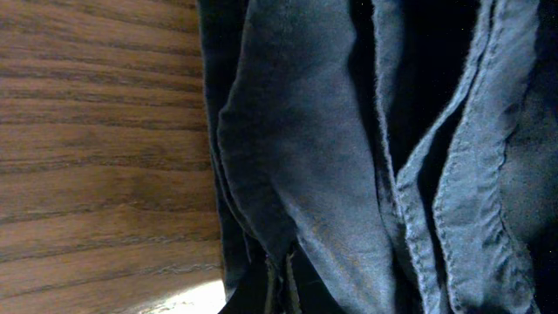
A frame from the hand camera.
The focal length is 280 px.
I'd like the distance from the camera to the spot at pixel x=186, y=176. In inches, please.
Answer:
3.2 in
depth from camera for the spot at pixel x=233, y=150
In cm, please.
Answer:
8.4 cm
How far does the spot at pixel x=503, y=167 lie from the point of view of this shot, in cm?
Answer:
14.9 cm
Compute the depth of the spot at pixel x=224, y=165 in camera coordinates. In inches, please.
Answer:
3.3 in
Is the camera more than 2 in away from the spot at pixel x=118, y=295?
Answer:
yes
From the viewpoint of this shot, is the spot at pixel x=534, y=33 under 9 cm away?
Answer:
no
